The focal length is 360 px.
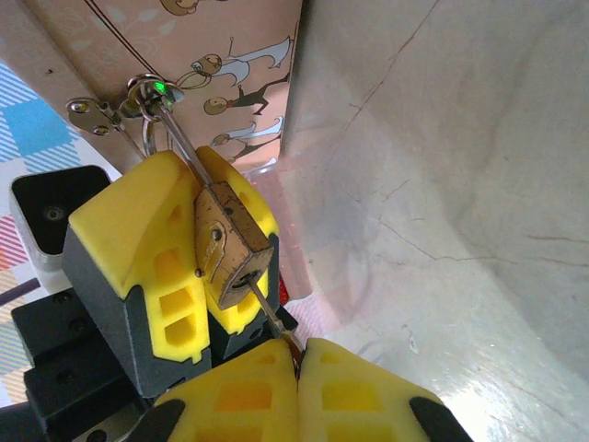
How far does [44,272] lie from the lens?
160 millimetres

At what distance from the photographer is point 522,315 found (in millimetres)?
78

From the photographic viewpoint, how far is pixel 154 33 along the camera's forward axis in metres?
0.104

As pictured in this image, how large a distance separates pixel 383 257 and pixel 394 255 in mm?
10

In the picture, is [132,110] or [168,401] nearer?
[168,401]

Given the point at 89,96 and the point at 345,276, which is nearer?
the point at 89,96

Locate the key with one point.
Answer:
[271,319]

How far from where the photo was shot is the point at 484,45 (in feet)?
0.205

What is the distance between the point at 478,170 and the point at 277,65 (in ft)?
0.312

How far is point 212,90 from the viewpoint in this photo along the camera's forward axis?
139 mm

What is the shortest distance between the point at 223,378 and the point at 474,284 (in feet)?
0.210

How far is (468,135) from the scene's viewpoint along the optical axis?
0.242 feet

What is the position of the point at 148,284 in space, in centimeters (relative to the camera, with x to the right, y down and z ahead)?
(-3.7, 1.7, 9.5)

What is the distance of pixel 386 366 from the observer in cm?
18.7

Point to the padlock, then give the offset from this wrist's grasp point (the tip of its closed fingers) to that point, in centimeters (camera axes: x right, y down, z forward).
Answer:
[231, 247], offset (-1.7, -2.8, 0.4)

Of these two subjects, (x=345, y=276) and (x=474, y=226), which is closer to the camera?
(x=474, y=226)

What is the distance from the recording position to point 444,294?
105 millimetres

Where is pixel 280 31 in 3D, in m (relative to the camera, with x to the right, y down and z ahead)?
(-0.003, -0.066, 0.124)

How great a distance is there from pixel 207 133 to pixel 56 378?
11.2 centimetres
